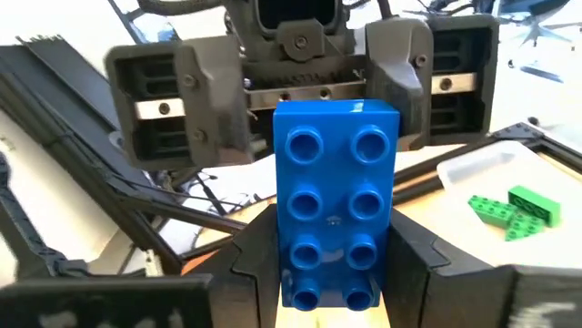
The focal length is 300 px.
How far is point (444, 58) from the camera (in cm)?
15.2
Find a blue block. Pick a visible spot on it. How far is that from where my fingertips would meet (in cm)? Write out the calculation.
Where the fingertips would meet: at (325, 215), depth ≈ 10.9 cm
Blue block: at (336, 136), depth ≈ 7.7 cm
Forward = object depth − fingertip depth = 7.7 − 10.9 = -3.2 cm
Right of the fingertips ≈ 0.0 cm
Down from the fingertips ≈ -2.6 cm
Straight-line distance = √(forward² + right² + down²) = √((-3.2)² + 0.0² + (-2.6)²) = 4.1 cm
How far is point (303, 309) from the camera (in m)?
0.091
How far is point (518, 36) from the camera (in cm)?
269.2
